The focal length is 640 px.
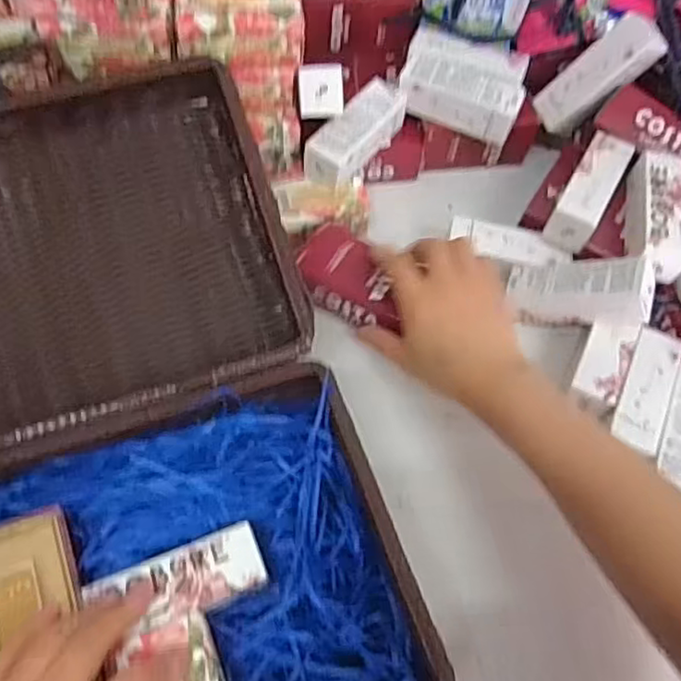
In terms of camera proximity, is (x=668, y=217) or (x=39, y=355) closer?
(x=39, y=355)

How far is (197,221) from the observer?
46.7 centimetres

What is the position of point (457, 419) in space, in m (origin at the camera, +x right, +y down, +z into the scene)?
(0.086, 0.059, 0.477)

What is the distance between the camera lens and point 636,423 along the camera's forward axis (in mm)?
457

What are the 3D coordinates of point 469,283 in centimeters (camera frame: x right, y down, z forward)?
(9.1, -4.0, 45.6)

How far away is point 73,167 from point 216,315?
0.15 metres

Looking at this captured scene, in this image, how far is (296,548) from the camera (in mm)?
384

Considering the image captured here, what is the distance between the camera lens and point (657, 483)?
1.154ft

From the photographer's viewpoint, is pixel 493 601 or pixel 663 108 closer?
pixel 493 601

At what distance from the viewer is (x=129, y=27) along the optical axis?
44.8cm

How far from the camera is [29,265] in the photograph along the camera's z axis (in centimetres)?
43.9

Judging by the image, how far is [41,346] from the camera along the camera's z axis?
0.43m

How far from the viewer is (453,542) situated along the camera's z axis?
1.451 ft

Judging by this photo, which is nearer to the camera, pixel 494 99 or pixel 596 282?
pixel 596 282

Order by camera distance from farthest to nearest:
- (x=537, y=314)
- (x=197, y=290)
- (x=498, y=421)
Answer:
1. (x=537, y=314)
2. (x=197, y=290)
3. (x=498, y=421)

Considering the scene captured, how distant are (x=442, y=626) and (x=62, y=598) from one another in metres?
0.24

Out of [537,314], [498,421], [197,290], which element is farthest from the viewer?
[537,314]

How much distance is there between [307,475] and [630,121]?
410 mm

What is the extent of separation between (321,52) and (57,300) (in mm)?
361

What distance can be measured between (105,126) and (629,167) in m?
0.42

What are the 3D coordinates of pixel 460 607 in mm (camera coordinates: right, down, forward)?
(79, 177, 426)

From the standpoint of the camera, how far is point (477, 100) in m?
0.54

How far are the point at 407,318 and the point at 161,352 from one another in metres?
0.17
